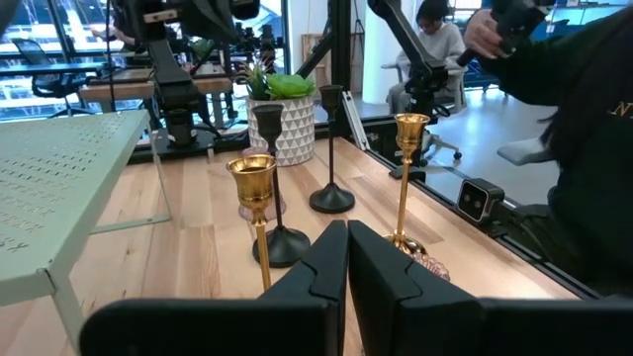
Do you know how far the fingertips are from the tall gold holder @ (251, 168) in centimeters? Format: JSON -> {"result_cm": 11.6}
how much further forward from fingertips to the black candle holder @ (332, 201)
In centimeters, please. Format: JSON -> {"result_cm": 33.5}
